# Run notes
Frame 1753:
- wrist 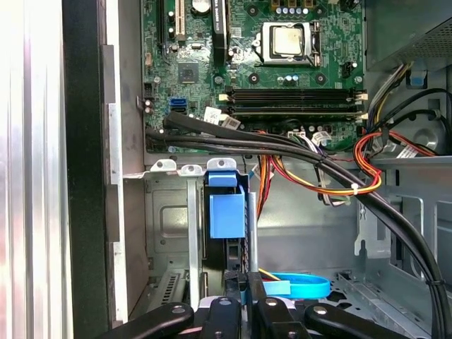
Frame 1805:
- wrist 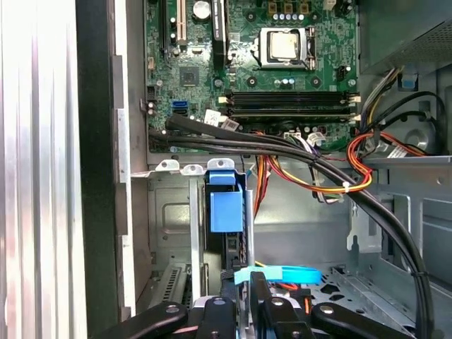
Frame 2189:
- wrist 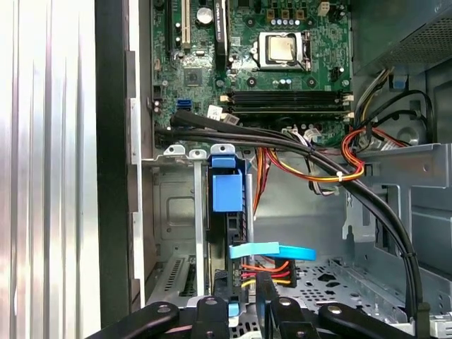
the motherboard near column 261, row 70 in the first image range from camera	12.1 inches
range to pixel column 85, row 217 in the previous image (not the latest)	6.3 inches
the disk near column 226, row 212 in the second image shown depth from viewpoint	7.1 inches
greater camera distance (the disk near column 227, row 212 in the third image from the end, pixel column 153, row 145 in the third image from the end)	pixel column 153, row 145 in the third image from the end
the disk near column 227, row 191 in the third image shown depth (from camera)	7.8 inches
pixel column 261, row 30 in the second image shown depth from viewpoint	12.4 inches
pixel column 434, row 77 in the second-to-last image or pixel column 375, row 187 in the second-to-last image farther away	pixel column 434, row 77 in the second-to-last image
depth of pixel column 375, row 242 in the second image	11.4 inches
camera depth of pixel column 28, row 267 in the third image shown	13.5 inches
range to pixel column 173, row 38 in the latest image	13.2 inches
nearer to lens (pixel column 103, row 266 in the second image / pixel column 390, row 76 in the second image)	pixel column 103, row 266 in the second image
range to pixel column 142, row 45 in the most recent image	11.8 inches
